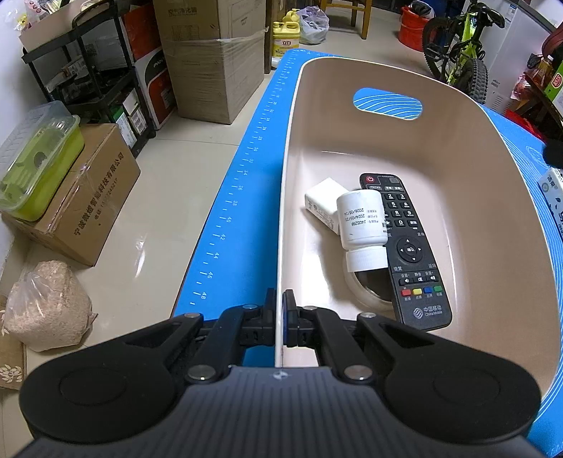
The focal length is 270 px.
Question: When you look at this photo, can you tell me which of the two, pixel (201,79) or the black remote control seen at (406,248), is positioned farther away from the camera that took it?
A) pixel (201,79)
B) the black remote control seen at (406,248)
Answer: A

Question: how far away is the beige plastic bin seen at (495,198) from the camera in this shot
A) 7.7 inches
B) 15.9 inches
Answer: A

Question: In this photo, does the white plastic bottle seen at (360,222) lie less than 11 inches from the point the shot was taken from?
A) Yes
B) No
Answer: A

